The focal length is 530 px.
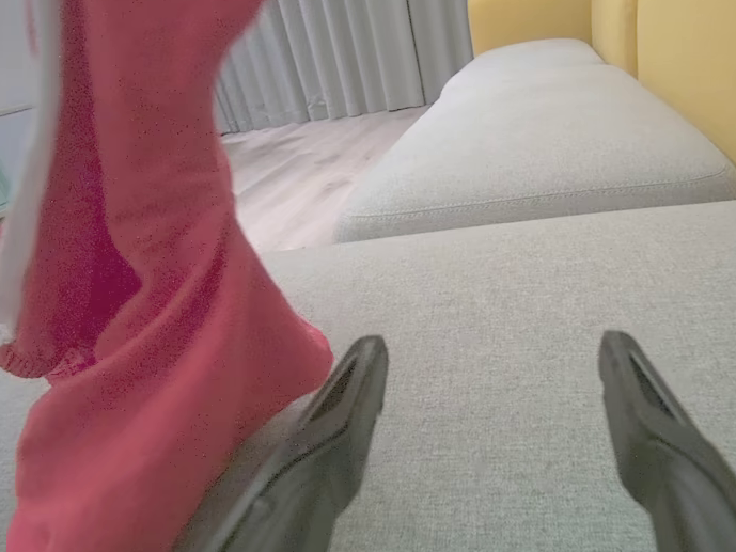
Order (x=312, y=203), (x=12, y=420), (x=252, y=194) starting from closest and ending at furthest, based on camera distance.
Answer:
(x=12, y=420), (x=312, y=203), (x=252, y=194)

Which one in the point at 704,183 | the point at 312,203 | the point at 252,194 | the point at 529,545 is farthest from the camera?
the point at 252,194

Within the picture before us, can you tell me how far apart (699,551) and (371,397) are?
5.9 centimetres

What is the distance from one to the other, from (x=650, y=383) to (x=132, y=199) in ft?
0.580

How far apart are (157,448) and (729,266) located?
32.5 centimetres

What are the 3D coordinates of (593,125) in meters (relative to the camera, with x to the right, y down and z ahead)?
(0.348, -0.238, 0.785)

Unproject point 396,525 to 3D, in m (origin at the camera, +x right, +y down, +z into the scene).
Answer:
(0.011, 0.099, 0.205)

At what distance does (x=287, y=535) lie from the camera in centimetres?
7.1

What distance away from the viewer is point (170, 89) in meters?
0.189

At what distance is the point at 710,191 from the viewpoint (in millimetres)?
588

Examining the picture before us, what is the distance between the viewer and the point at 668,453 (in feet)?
0.227

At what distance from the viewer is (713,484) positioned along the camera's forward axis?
0.061 meters

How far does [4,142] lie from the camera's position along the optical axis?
95.75 inches

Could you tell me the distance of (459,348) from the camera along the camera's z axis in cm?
29.0

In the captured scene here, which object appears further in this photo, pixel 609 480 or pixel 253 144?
pixel 253 144

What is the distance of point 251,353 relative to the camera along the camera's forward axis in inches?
9.43

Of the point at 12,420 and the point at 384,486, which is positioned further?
the point at 12,420

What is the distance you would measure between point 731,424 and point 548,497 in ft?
0.282

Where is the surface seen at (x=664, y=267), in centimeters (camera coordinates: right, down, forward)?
(19.2, -0.7, 31.5)

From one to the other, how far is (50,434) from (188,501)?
0.182 feet

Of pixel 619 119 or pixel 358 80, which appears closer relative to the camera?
pixel 619 119

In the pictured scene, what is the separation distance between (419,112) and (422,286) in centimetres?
353.5

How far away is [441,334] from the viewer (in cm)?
30.8
